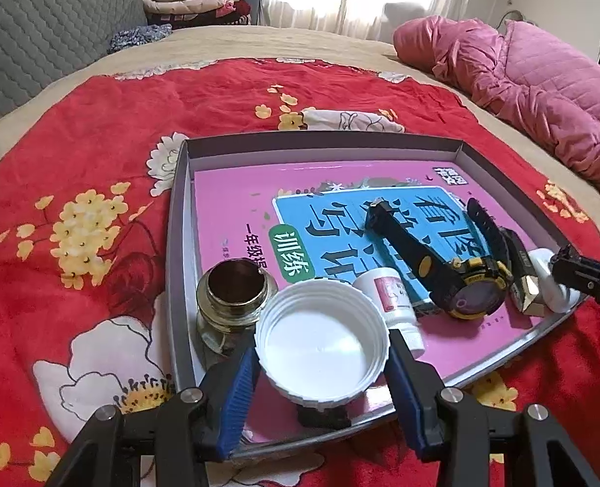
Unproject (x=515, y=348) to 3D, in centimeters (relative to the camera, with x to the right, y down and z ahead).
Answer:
(10.5, 5.1, 11.4)

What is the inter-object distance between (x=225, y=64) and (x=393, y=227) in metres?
0.479

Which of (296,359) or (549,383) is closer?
(296,359)

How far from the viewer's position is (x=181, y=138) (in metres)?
0.274

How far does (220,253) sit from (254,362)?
3.61 inches

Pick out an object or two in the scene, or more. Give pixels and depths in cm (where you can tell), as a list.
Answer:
- black-and-yellow watch [469,279]: 13.7 cm
- glass jar [233,294]
- white lid [321,343]: 10.9 cm
- black-gold box [525,279]: 16.3 cm
- grey quilted headboard [21,43]
- pink book [238,211]: 21.0 cm

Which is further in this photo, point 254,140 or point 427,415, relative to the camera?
point 254,140

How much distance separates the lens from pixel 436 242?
209mm

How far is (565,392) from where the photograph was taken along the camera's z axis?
0.127 metres

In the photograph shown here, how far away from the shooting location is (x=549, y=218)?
21.1 centimetres

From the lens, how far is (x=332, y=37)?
1253 millimetres

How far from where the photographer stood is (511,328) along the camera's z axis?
158 millimetres

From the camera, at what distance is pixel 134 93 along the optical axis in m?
0.381

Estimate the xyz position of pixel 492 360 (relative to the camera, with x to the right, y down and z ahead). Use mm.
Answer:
(88, 53, 111)

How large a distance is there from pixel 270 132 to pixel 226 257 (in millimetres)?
125

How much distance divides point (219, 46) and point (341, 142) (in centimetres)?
73.8

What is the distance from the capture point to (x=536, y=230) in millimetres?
223

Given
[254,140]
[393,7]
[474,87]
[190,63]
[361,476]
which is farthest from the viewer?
[393,7]
